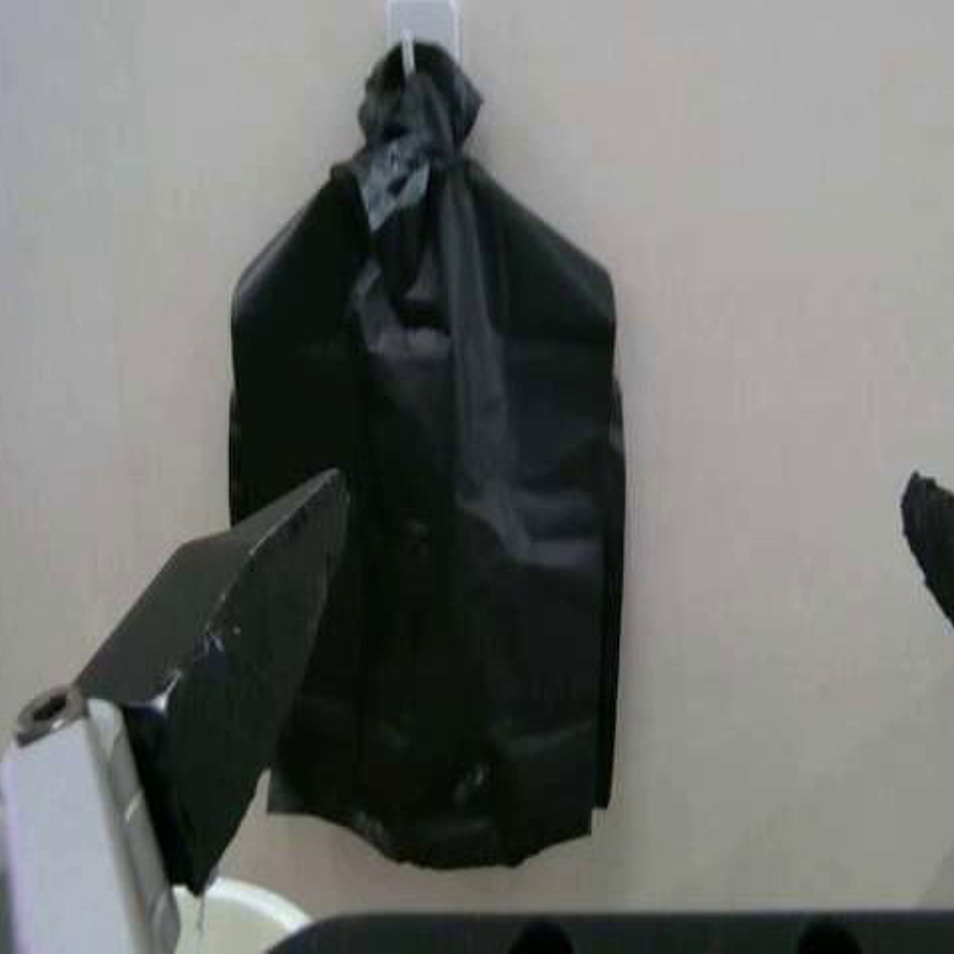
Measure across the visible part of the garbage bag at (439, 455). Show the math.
Actual span ≈ 29.9 cm
Endpoints: (232, 455), (622, 455)
Span in pixels = 622 - 232 = 390 px
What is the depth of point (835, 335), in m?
0.459
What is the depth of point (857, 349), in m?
0.459
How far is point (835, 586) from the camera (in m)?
0.494
